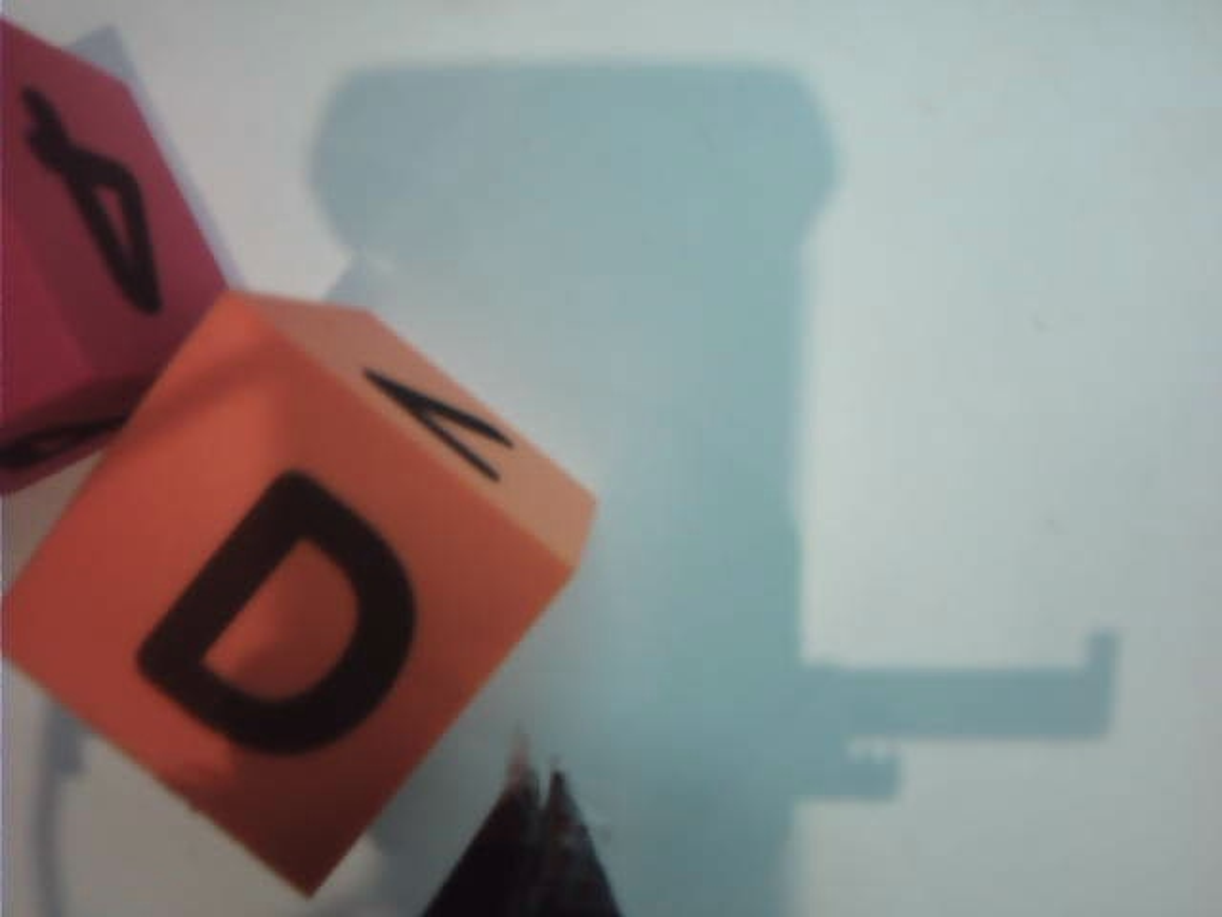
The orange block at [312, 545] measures 5 cm across.
